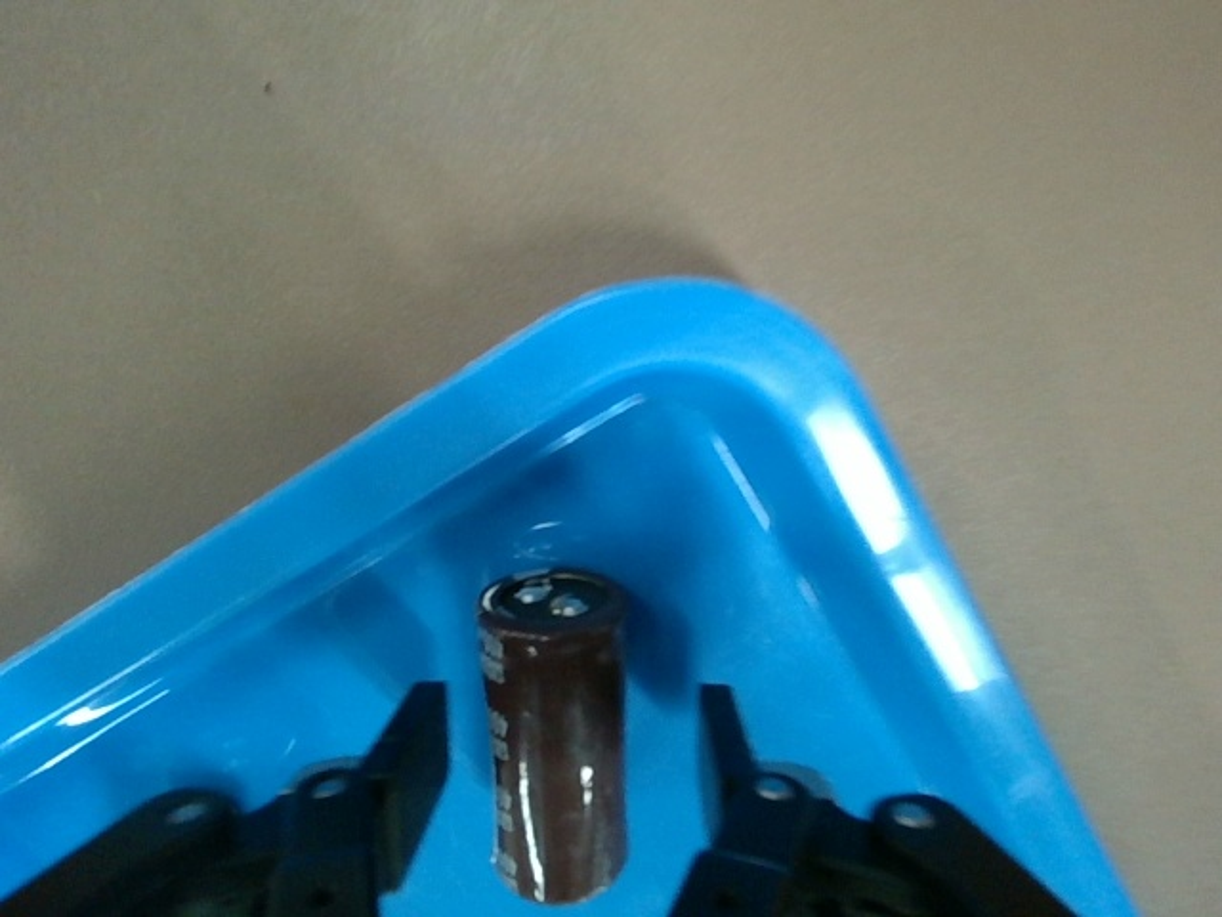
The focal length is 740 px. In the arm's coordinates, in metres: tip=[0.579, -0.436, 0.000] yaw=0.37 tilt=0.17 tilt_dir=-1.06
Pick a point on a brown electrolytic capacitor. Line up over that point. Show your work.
Brown electrolytic capacitor: at (552, 738)
Spot straight below the gripper: (570, 746)
Error right in the picture ≈ -0.001 m
Error up in the picture ≈ 0.020 m
Picture right, in the arm's axes = (cos(yaw), sin(yaw)) = (cos(0.37), sin(0.37)) = (0.932, 0.362)
Picture up, in the arm's axes = (-sin(yaw), cos(yaw)) = (-0.362, 0.932)
Move = error right · picture right + error up · picture up = -0.001 · (0.932, 0.362) + 0.020 · (-0.362, 0.932) = (-0.008, 0.018) m
Target = tip + move = (0.579, -0.436) + (-0.008, 0.018) = (0.571, -0.418) m
Length of the move = √((-0.008)² + 0.018²) = 0.01970 m
Already lined up (within 0.02 m)? 0.01970 < 0.02, so yes
